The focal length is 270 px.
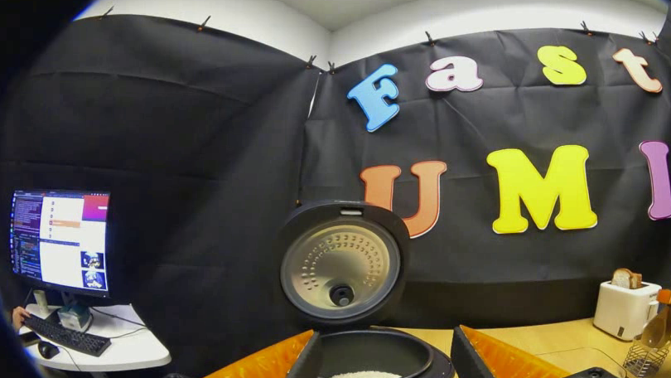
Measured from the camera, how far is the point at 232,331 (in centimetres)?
79.3

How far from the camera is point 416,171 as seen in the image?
33.76 inches

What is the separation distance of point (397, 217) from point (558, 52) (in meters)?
0.964

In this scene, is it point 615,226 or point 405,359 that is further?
point 615,226

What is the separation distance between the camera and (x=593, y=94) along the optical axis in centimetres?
48.9

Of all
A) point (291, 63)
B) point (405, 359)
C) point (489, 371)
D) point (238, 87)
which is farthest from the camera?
point (291, 63)

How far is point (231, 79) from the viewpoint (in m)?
0.956

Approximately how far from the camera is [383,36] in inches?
61.24

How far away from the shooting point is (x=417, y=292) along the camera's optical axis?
72.8 centimetres

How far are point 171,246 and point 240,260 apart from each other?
0.276 metres

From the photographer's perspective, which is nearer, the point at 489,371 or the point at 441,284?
the point at 489,371

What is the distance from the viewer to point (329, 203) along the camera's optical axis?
34.9 cm

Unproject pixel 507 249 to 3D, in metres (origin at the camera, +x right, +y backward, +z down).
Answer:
(0.482, -0.608, 0.184)

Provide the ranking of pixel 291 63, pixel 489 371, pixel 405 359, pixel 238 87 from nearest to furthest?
pixel 489 371, pixel 405 359, pixel 238 87, pixel 291 63

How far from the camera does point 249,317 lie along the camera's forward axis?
844mm

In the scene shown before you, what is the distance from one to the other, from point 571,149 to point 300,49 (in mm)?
1851

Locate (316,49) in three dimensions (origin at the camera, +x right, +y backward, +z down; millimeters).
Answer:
(-210, -1837, -1267)

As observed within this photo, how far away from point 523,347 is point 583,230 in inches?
16.18

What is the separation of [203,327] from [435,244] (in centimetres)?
88.9

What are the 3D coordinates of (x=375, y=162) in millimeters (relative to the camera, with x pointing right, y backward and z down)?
(146, -966, -112)

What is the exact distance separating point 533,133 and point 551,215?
297 millimetres

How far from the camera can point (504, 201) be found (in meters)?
0.643

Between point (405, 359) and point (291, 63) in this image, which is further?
point (291, 63)
